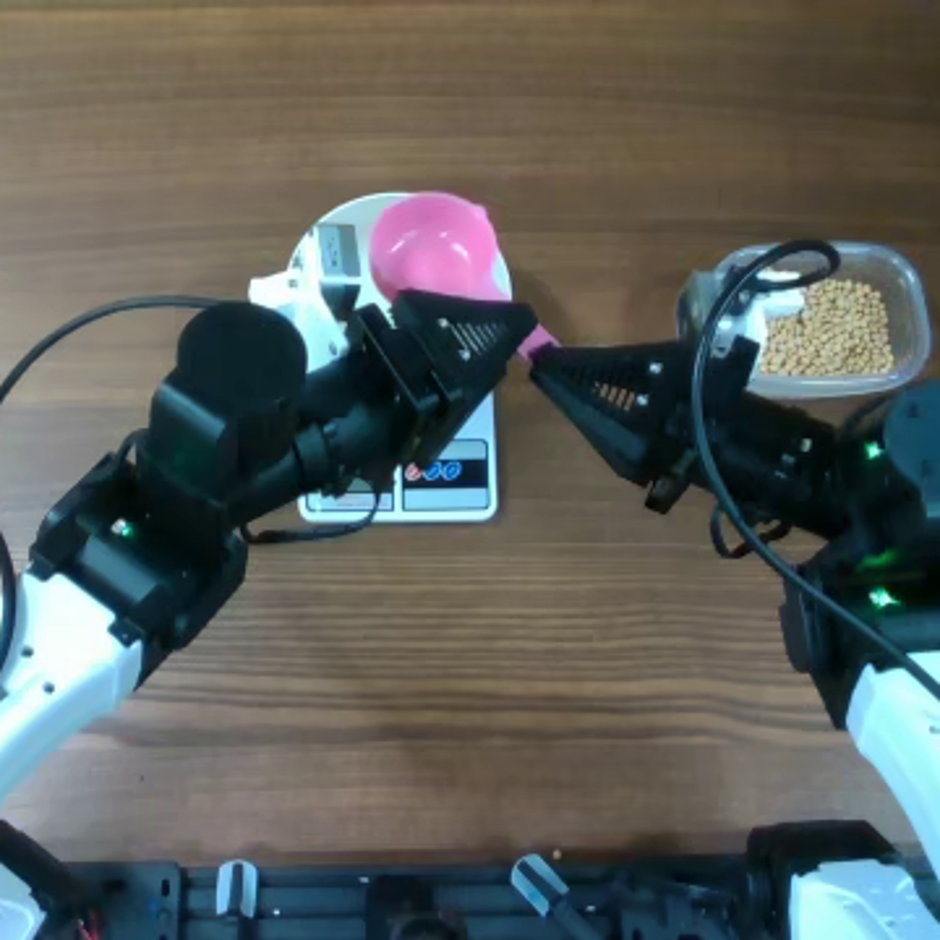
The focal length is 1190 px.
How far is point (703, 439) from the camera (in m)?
0.585
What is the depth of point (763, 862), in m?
0.706
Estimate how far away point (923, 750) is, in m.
0.527
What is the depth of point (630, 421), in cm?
61.8
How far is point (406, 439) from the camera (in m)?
0.594
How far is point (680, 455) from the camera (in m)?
0.604
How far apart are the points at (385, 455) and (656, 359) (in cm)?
15.6
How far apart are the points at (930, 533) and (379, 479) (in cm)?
26.7
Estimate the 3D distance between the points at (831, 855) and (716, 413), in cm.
28.1
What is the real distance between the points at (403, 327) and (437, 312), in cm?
1.9
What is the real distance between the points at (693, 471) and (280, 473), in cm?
21.5
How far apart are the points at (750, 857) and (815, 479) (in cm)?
24.6
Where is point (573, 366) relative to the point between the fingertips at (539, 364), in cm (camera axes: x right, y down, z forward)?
1.7, 0.2, -0.6
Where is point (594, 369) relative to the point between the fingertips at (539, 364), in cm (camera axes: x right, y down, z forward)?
2.9, 0.3, -0.4
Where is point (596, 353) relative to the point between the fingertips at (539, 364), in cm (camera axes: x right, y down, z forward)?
3.0, -0.5, -0.8
